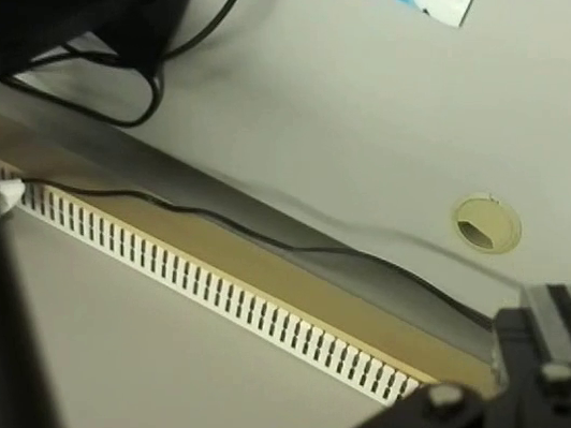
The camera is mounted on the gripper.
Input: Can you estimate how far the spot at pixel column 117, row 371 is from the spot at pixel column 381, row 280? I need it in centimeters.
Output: 28.8
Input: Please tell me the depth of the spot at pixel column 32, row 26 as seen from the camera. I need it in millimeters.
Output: 728
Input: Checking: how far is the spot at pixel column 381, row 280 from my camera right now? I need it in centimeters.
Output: 86.5
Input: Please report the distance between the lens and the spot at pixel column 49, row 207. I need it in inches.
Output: 35.6
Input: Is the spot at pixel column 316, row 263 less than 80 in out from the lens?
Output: yes
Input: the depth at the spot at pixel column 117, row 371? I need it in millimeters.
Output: 771
